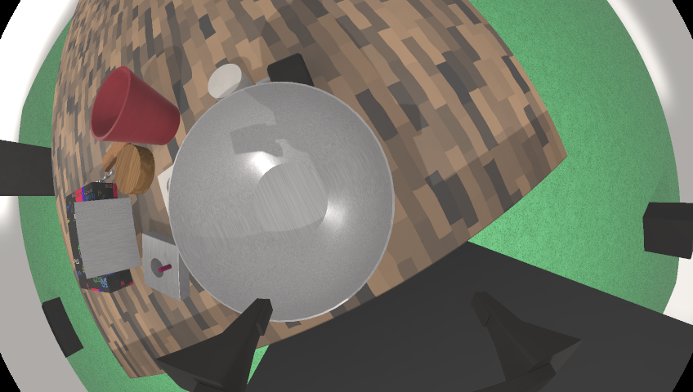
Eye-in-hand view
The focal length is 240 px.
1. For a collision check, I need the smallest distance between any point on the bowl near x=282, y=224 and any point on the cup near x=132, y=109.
2.7 inches
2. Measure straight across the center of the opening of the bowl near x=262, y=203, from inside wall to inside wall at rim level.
6.2 inches
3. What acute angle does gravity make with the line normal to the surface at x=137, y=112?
83 deg
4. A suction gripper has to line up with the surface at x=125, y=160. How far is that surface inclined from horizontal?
0 deg
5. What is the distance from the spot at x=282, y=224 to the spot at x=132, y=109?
6.8 inches
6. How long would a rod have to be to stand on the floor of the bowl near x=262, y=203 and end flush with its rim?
2.6 inches
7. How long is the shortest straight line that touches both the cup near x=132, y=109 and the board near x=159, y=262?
3.8 inches
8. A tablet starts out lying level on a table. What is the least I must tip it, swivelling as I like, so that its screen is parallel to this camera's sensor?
1 deg
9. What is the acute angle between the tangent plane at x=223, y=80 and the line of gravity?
90 deg
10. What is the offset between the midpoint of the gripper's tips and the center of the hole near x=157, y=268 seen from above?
8.6 inches
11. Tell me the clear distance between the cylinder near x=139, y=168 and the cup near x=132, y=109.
0.4 inches
